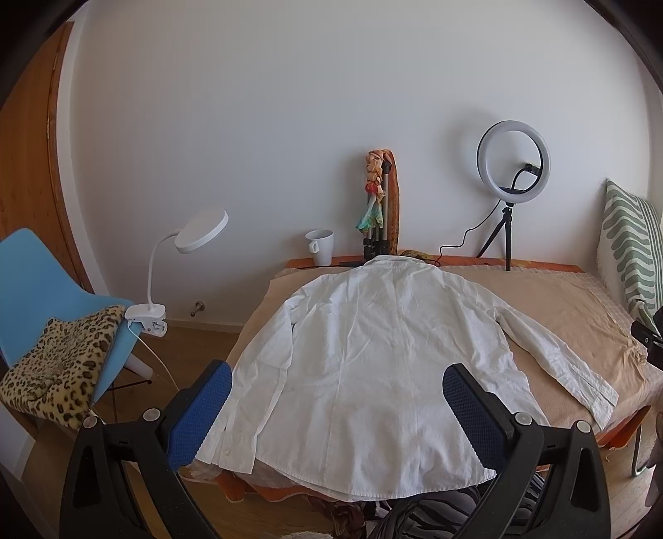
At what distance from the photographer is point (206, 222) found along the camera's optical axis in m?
0.35

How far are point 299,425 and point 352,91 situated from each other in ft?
2.56

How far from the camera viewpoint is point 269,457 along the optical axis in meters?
0.28

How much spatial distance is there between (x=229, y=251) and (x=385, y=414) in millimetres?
762

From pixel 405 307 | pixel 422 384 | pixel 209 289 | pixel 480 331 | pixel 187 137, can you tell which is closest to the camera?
pixel 422 384

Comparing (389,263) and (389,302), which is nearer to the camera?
(389,302)

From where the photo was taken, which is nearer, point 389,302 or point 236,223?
point 389,302

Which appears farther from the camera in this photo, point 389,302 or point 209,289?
point 209,289

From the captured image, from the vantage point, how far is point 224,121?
614 millimetres

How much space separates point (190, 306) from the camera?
1017 millimetres

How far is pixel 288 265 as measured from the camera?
81.2 cm

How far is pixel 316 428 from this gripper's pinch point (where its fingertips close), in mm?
251

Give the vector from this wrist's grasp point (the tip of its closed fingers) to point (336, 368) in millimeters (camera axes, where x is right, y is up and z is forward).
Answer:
(2, -101, 279)

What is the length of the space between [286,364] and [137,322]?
1.280ft

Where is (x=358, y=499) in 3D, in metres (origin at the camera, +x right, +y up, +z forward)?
(0.029, -0.263, 0.234)

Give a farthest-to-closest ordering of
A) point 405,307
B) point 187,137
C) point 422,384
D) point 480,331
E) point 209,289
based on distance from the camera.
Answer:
point 209,289 → point 187,137 → point 405,307 → point 480,331 → point 422,384

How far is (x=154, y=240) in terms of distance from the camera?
0.86 m

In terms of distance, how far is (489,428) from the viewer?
2.60 inches

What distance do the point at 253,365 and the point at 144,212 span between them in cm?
86.5

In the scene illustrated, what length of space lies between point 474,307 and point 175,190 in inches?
39.06

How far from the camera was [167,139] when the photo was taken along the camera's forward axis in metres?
0.64

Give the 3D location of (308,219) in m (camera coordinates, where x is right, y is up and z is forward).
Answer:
(-0.084, 0.208, 0.772)

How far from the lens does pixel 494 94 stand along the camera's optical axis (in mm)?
485

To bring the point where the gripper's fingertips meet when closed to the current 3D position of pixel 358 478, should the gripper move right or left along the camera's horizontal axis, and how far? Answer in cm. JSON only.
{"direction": "right", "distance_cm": 2.9}

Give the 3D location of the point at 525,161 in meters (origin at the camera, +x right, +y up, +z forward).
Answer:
(0.603, 0.398, 0.569)

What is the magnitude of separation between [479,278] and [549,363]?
343 mm

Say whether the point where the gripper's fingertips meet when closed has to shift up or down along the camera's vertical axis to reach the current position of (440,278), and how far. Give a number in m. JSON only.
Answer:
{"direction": "up", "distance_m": 0.056}
